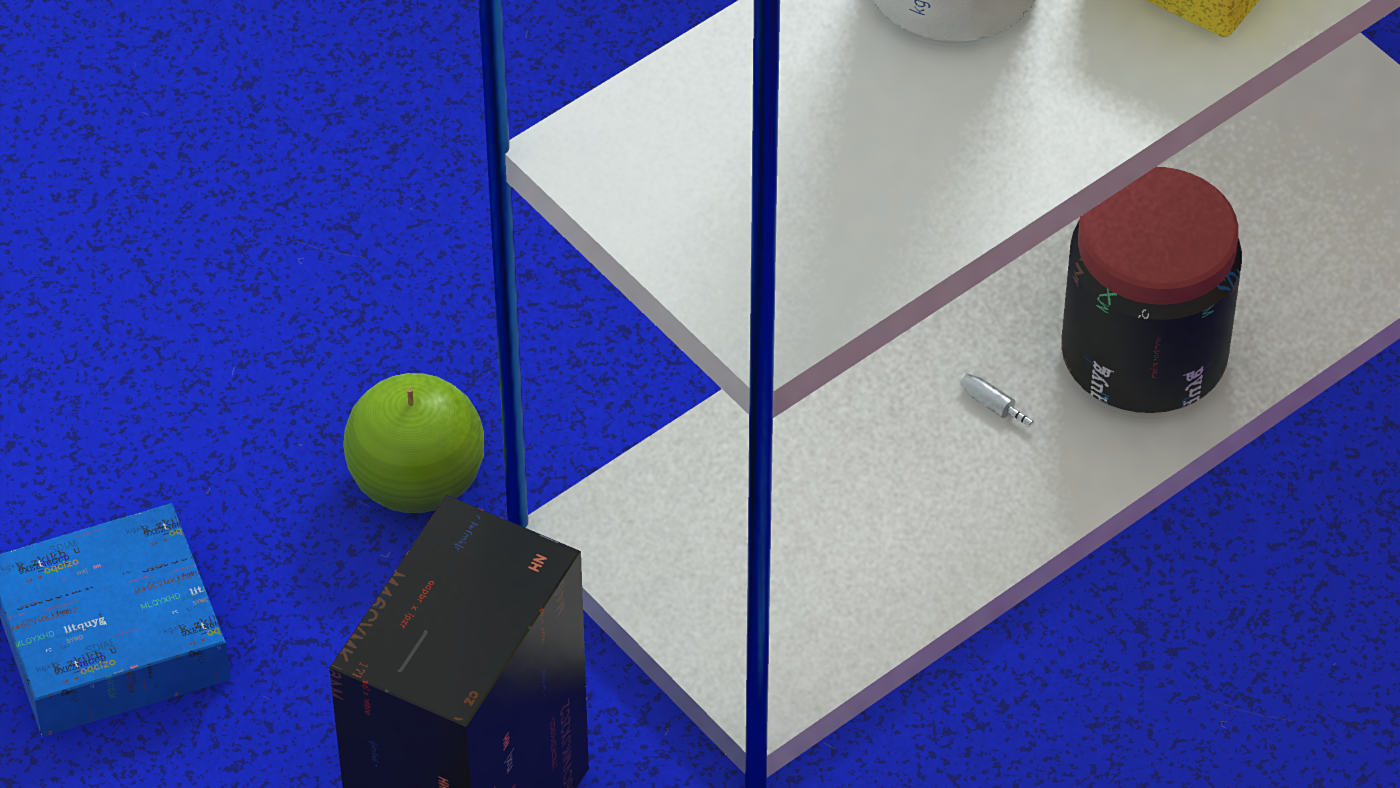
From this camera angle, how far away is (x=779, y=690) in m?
2.126

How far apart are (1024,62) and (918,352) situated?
0.881ft

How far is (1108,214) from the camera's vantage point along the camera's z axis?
2170 mm

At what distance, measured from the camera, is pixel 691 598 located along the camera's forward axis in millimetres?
2157

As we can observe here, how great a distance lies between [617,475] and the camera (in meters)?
2.199

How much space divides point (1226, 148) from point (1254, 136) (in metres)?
0.016

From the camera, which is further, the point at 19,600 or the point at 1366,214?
the point at 1366,214

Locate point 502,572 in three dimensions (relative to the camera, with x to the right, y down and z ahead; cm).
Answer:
(-8.2, 7.4, 198.4)

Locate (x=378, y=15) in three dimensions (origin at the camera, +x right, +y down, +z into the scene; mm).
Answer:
(-160, -189, 2396)

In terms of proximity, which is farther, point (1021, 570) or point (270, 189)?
point (270, 189)

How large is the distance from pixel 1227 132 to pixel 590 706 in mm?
443

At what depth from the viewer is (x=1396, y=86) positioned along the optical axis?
234.2 centimetres

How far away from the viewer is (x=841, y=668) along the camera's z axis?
2.134m

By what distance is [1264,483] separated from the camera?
2.218m

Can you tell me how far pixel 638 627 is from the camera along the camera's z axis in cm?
214.7

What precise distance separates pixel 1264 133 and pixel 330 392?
469mm
